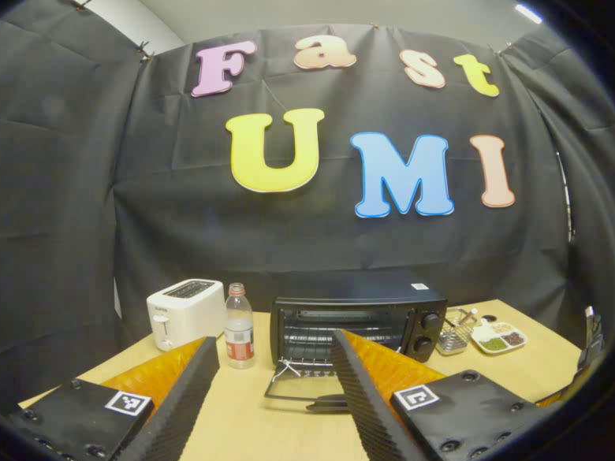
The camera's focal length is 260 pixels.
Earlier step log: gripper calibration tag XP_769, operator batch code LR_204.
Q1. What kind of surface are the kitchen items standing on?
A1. They are standing on a light wood-coloured tabletop.

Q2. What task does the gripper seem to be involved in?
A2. Using a toaster oven

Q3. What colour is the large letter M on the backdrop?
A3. The letter M is light blue.

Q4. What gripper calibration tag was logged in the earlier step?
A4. The gripper calibration tag was XP_769.

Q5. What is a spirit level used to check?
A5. A spirit level is used to check whether a surface is perfectly horizontal or vertical.

Q6. Given point (318, 67) and the white toaster at (185, 312), return the one farther from the camera.
A6. point (318, 67)

